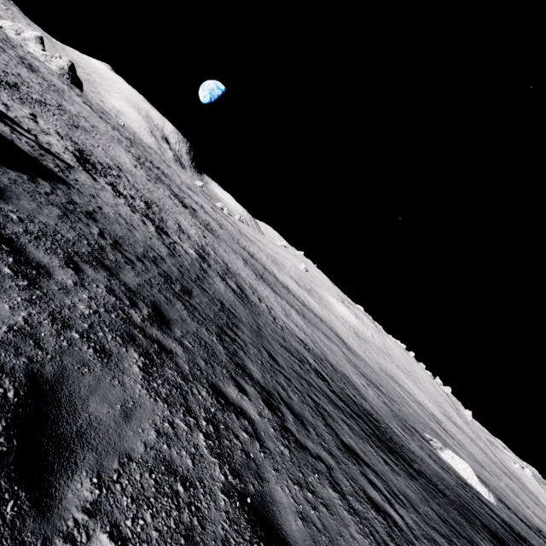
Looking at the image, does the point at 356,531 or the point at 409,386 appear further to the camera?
the point at 409,386

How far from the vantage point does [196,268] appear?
52.7 feet

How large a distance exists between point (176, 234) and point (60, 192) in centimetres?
1138

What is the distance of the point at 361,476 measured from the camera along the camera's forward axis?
21.4ft

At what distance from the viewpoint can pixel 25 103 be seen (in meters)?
19.4

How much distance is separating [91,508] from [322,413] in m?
8.22

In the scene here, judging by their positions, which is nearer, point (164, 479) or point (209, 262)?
point (164, 479)

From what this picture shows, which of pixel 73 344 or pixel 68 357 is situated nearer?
pixel 68 357

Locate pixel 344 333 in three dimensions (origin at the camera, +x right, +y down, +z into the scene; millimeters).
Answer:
(15656, 13219, 60000)

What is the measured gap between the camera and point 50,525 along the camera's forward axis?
1729 mm

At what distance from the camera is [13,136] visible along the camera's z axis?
11609mm

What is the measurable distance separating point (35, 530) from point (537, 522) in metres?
67.1

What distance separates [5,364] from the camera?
2455mm

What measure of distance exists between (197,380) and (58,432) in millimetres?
2640

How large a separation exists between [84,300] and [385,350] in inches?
3176

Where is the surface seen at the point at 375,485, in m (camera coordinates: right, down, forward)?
(2.52, 5.21, 6.69)

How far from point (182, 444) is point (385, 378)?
5466 centimetres

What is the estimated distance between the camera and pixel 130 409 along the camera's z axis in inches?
121

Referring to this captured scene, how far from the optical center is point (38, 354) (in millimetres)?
2818

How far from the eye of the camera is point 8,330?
2811 millimetres

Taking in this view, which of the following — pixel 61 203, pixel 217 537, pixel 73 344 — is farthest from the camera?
pixel 61 203

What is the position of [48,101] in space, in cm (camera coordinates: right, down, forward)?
(-2207, -1679, 2680)

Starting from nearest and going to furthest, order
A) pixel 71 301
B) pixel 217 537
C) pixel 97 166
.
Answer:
pixel 217 537 < pixel 71 301 < pixel 97 166
